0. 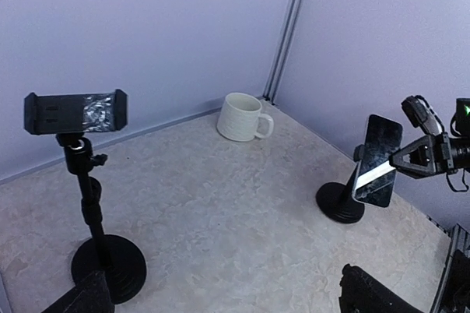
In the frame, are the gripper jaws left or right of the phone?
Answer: Left.
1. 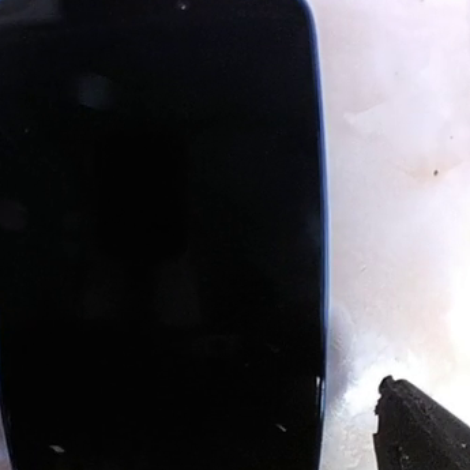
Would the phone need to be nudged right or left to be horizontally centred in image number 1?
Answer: Right.
